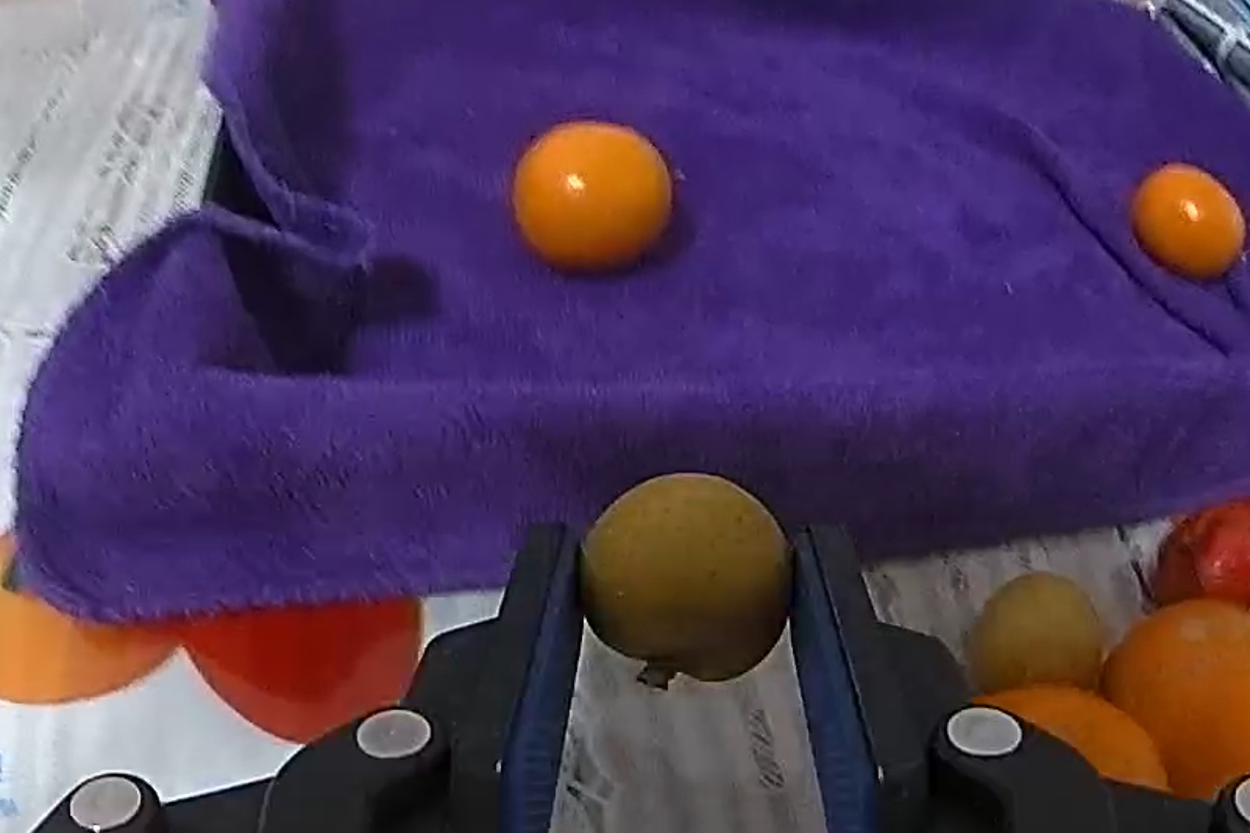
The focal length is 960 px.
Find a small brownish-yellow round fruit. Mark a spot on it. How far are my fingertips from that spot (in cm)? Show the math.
Where the fingertips would meet: pixel (680, 557), depth ≈ 13.1 cm
Small brownish-yellow round fruit: pixel (684, 570), depth ≈ 10.8 cm
Ahead = object depth - fingertip depth = 10.8 - 13.1 = -2.3 cm
Right of the fingertips ≈ 0.0 cm
Down from the fingertips ≈ -0.4 cm
Distance = sqrt(ahead^2 + right^2 + down^2) = sqrt((-2.3)^2 + 0.0^2 + (-0.4)^2) = 2.3 cm
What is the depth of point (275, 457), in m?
0.126
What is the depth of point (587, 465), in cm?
14.2
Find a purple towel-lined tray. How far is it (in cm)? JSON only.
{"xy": [854, 347], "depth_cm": 20.9}
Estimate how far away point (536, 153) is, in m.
0.197
